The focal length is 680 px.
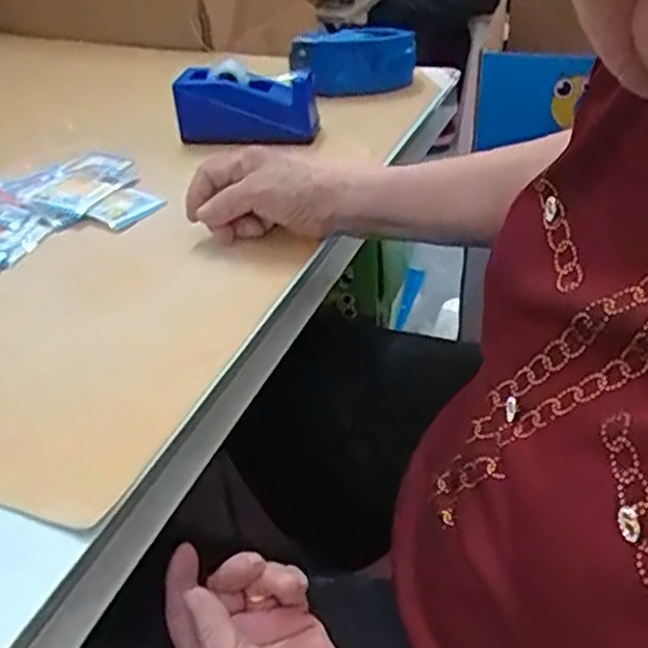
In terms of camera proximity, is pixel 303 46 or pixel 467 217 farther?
pixel 303 46

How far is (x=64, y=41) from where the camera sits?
3.818 ft

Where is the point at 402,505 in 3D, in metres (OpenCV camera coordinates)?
(0.055, 0.127, 0.476)

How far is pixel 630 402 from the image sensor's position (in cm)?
25.4

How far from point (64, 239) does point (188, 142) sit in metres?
0.209

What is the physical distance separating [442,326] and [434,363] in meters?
0.432

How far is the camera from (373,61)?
824 mm

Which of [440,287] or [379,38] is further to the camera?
[440,287]

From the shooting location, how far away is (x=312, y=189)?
1.752ft

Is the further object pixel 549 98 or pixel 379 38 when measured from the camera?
pixel 379 38

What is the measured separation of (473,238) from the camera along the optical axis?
0.545 m

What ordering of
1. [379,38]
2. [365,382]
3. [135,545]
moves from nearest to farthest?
[135,545] → [365,382] → [379,38]

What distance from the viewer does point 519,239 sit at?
1.157 ft

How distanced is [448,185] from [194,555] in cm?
33.1

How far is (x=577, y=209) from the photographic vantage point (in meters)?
0.303

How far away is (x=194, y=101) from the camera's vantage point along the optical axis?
70.8 cm

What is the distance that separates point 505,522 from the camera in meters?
0.319

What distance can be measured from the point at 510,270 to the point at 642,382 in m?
0.115

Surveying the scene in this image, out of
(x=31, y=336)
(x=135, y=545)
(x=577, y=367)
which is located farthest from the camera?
(x=31, y=336)

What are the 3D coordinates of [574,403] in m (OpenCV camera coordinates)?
(0.105, 0.033, 0.285)

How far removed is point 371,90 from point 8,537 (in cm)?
64.9

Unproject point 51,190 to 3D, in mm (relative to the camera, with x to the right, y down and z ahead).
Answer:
(-259, -127, 644)

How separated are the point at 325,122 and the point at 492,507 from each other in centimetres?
52.9
